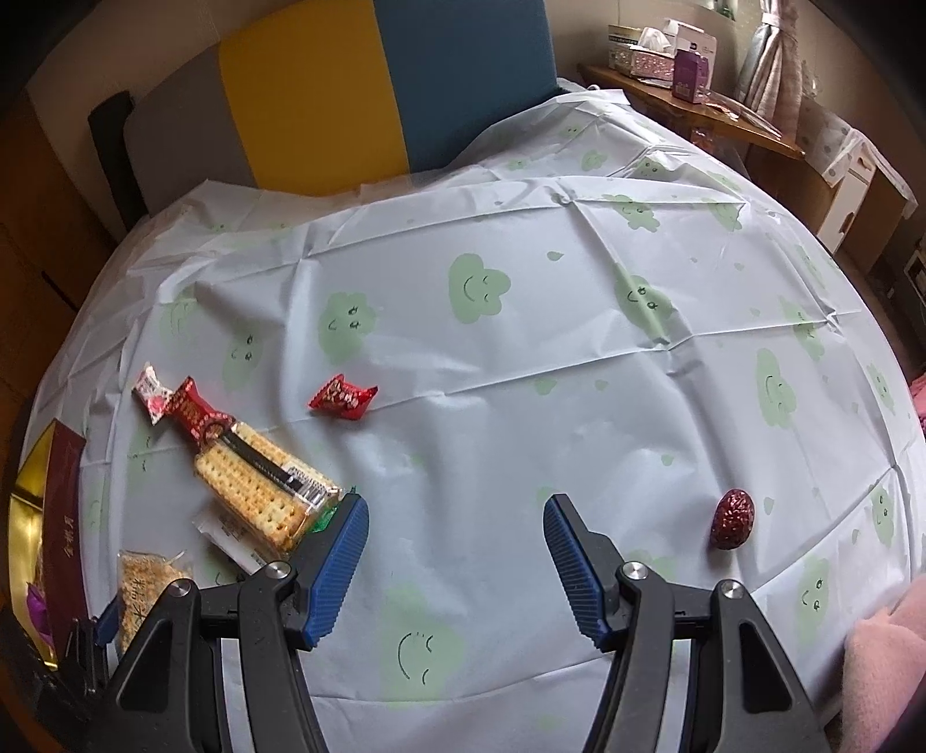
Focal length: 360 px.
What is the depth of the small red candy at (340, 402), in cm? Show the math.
True span: about 2.1 cm
Edge pixels: (336, 416), (348, 382)
Span in the image = sqrt((348 - 336)^2 + (416 - 382)^2) = 36 px
Depth = focal length * true span / span in the image = 360 * 2.1 / 36 = 21.0 cm
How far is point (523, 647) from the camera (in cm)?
13.8
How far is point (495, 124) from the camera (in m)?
0.578
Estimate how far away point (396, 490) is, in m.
0.183
